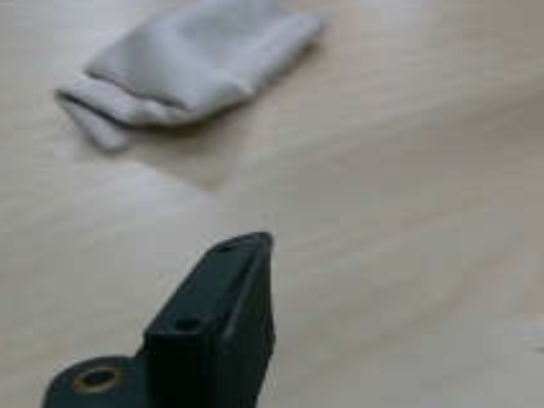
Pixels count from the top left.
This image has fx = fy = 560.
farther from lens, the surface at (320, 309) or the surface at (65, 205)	The surface at (65, 205).
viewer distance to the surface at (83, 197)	23 centimeters.
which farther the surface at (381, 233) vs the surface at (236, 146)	The surface at (236, 146).
